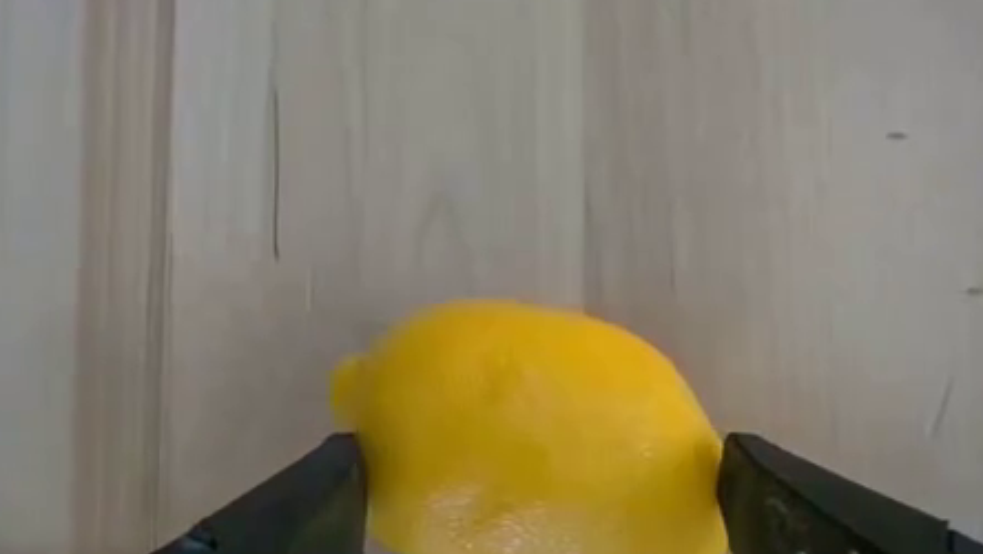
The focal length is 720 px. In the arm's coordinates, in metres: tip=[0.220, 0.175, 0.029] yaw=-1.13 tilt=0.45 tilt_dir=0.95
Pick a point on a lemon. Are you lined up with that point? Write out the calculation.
Lemon: pixel (536, 437)
Where the gripper would land: (549, 467)
Error right in the picture ≈ -0.002 m
Error up in the picture ≈ 0.005 m
Picture right, in the arm's axes = (cos(yaw), sin(yaw)) = (cos(-1.13), sin(-1.13)) = (0.427, -0.904)
Picture up, in the arm's axes = (-sin(yaw), cos(yaw)) = (0.904, 0.427)
Move = error right × picture right + error up × picture up = -0.002 × (0.427, -0.904) + 0.005 × (0.904, 0.427) = (0.004, 0.004) m
Goal = tip + move = (0.220, 0.175) + (0.004, 0.004) = (0.224, 0.179) m
Length of the move = √(0.004² + 0.004²) = 0.006 m
Lined up (within 0.02 m)? 0.006 < 0.02, so yes
